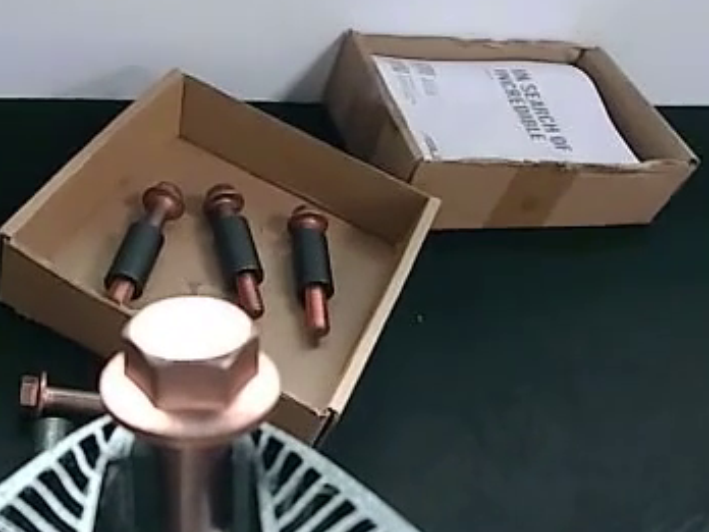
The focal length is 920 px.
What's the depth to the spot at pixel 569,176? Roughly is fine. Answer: 571 mm
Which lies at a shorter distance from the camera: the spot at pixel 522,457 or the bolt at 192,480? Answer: the bolt at 192,480
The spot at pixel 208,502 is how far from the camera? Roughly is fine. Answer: 118 mm
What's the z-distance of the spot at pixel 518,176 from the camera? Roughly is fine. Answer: 553 mm
